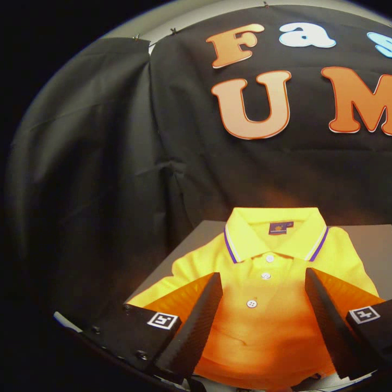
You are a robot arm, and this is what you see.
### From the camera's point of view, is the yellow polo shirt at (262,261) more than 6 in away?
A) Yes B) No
A) Yes

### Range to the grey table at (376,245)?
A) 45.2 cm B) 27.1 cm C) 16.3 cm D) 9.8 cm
C) 16.3 cm

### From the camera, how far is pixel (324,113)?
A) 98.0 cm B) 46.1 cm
B) 46.1 cm

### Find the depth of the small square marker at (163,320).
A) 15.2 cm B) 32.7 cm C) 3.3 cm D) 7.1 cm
D) 7.1 cm

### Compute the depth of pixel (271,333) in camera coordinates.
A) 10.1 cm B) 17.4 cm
A) 10.1 cm

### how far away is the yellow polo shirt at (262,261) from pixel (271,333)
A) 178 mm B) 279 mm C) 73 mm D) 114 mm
D) 114 mm

